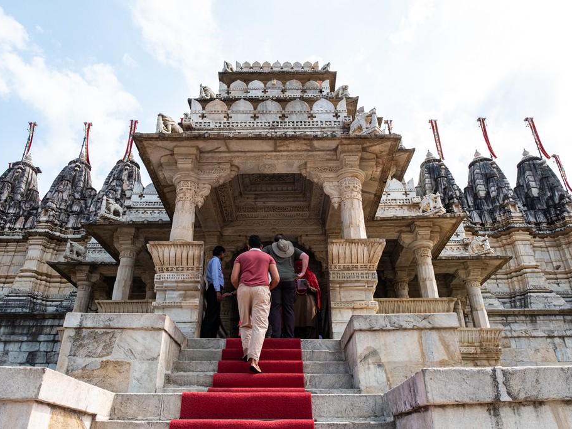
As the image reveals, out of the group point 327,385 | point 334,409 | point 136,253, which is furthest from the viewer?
point 136,253

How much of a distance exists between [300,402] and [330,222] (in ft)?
29.7

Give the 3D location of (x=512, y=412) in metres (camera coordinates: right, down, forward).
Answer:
(1.74, 1.52, 3.12)

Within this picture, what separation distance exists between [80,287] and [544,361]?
814 inches

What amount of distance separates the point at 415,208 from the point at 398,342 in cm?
1005

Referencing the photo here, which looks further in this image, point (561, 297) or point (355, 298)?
point (561, 297)

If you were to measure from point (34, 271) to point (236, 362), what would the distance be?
24.7 meters

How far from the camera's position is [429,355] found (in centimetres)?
532

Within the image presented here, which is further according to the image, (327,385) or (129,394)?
(327,385)

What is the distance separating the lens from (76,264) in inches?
663

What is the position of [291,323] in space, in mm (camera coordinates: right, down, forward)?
(86, 1868, 6981)

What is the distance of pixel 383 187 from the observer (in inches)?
448

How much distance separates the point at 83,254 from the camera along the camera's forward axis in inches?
692

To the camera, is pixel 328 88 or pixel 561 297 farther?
pixel 561 297

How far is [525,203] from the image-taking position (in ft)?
102

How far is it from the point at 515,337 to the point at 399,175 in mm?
10670

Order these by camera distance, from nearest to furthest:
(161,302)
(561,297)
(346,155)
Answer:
(161,302) → (346,155) → (561,297)

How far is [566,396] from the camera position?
313 centimetres

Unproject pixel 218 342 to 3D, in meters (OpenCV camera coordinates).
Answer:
(-1.11, 2.10, 6.65)

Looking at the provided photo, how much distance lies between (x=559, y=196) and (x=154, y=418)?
32166mm

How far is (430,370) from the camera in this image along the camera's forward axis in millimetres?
3206

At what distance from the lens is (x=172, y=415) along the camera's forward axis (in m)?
4.16

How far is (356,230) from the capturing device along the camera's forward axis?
29.0 feet
